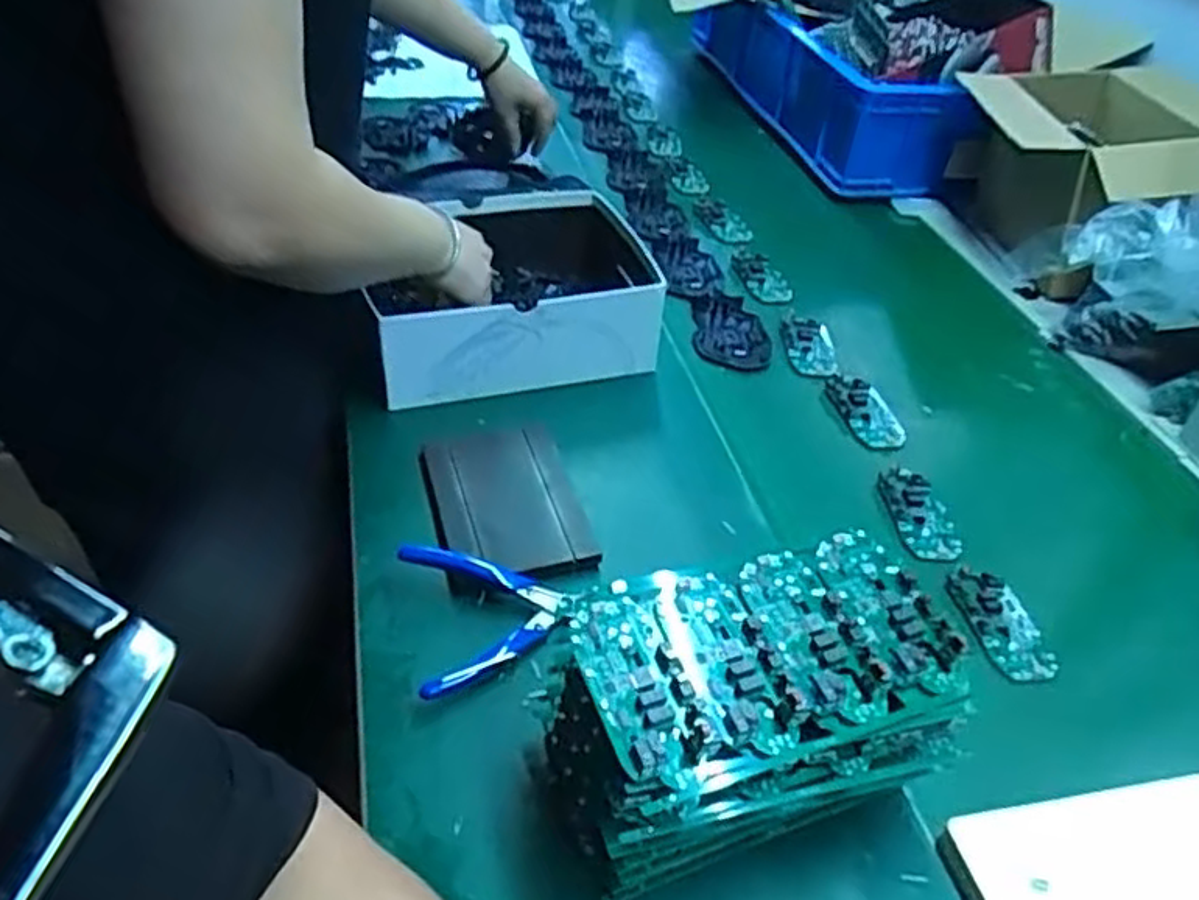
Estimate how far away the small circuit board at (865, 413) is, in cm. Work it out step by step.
Opposite edges: (837, 374), (890, 451)
Actual size ≈ 7.9 cm
Apparent size = √((890 - 837)² + (451 - 374)²) = 93 px
Focal length ≈ 920 px
Depth = focal length × actual size / apparent size = 920 × 7.9 / 93 = 78.2 cm
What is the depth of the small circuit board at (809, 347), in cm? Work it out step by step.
Opposite edges: (809, 318), (809, 378)
Actual size ≈ 5.4 cm
Apparent size = 378 - 318 = 60 px
Depth = focal length × actual size / apparent size = 920 × 5.4 / 60 = 82.8 cm
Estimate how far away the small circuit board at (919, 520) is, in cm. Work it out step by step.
Opposite edges: (895, 466), (943, 563)
Actual size ≈ 8.1 cm
Apparent size = √((943 - 895)² + (563 - 466)²) = 108 px
Depth = focal length × actual size / apparent size = 920 × 8.1 / 108 = 69.0 cm
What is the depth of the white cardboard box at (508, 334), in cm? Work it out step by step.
Opposite edges: (369, 315), (661, 271)
Actual size ≈ 24.7 cm
Apparent size = √((661 - 369)² + (315 - 271)²) = 295 px
Depth = focal length × actual size / apparent size = 920 × 24.7 / 295 = 77.0 cm
